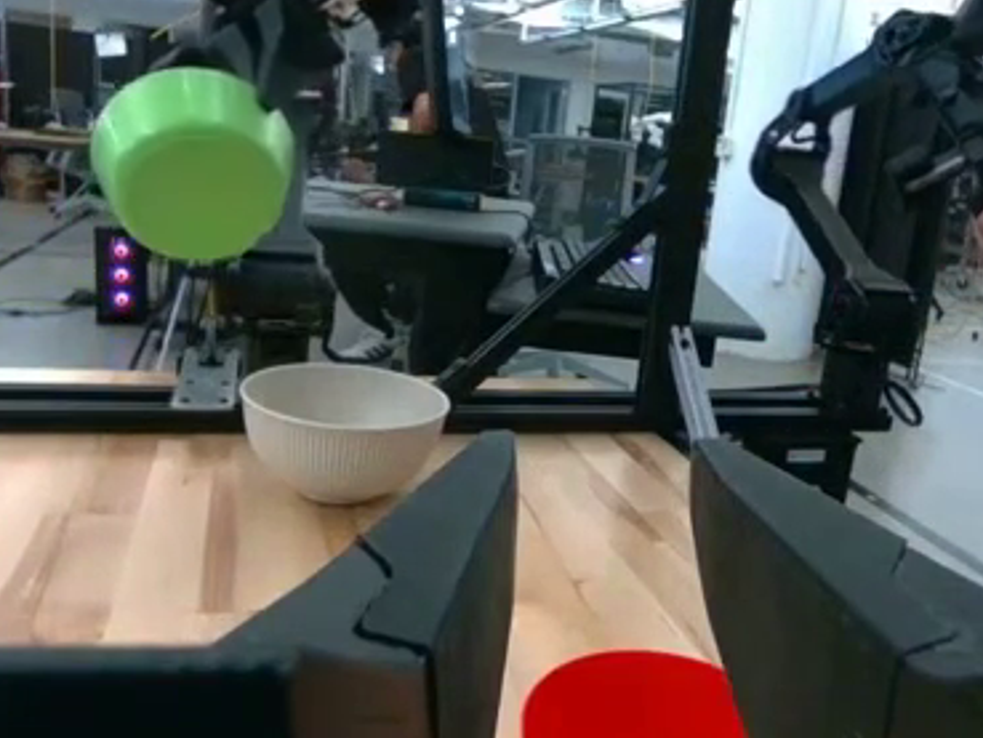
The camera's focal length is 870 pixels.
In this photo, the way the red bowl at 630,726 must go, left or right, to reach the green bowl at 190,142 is left.
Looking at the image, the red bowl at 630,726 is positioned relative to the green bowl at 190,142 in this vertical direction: down.
